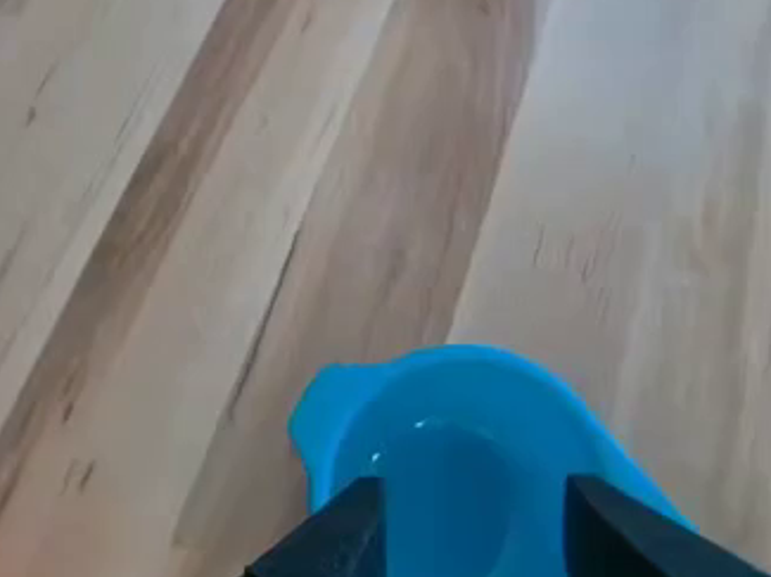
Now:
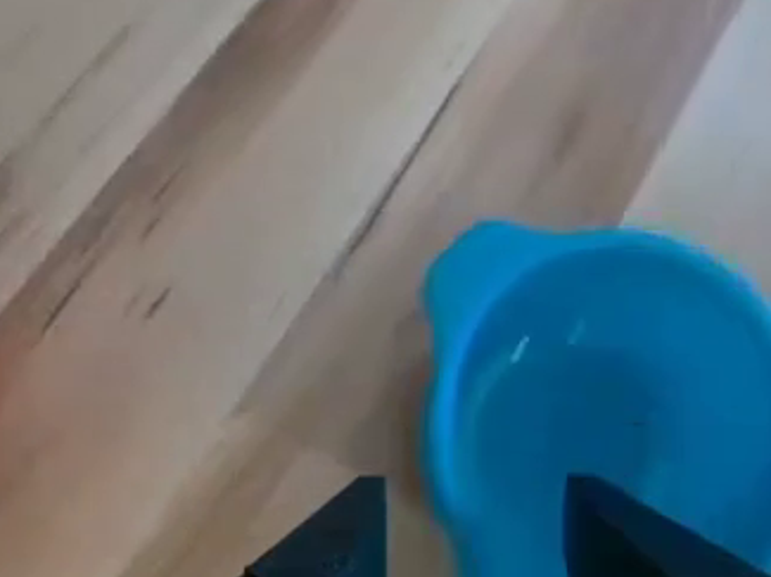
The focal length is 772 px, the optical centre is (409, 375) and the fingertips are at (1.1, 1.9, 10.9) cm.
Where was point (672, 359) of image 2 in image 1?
[498, 447]
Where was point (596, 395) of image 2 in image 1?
[449, 479]
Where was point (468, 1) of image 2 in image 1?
[290, 168]
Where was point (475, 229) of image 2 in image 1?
[323, 372]
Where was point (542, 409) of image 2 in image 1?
[409, 497]
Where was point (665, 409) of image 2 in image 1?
[503, 485]
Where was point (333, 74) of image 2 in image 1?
[190, 255]
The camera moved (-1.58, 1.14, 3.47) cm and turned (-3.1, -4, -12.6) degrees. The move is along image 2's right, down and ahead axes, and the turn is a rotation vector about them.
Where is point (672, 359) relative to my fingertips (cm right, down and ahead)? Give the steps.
In image 1: (498, 447)
Lens distortion: small
Without the rotation = (498, 447) rotated by (3.1, 4, 12.6) degrees = (539, 430)
Parallax in x = 539 − 672 = -133 px
Pixels from centre = 539 − 409 = 130 px
Depth = (focal length × move right − pixels from centre × move ahead) / parallax = (772 × (-1.58) − 130 × 3.47) / (-133) = (-1219.76 − 451.1) / (-133) = -1670.86 / (-133) = 12.6 cm
Right of the camera = (x − centre x) × depth / focal length = (672 − 409) × 12.6 / 772 = 4.3 cm
Down from the camera = (y − centre y) × depth / focal length = (359 − 375) × 12.6 / 772 = -0.3 cm
From the fingertips = (right, down, depth) − fingertips = (4.3, -0.3, 12.6) − (1.1, 1.9, 10.9) = (3.2, -2.2, 1.7) cm
Between the fingers? no
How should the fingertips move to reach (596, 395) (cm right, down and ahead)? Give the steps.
In image 1: (449, 479)
Lens distortion: small
Without the rotation = (449, 479) rotated by (3.1, 4, 12.6) degrees = (483, 450)
Parallax in x = 483 − 596 = -113 px
Pixels from centre = 483 − 409 = 74 px
Depth = (focal length × move right − pixels from centre × move ahead) / parallax = (772 × (-1.58) − 74 × 3.47) / (-113) = (-1219.76 − 256.78) / (-113) = -1476.54 / (-113) = 13.1 cm
Right of the camera = (x − centre x) × depth / focal length = (596 − 409) × 13.1 / 772 = 3.2 cm
Down from the camera = (y − centre y) × depth / focal length = (395 − 375) × 13.1 / 772 = 0.3 cm
From the fingertips = (right, down, depth) − fingertips = (3.2, 0.3, 13.1) − (1.1, 1.9, 10.9) = (2.1, -1.6, 2.2) cm
Between the fingers? no
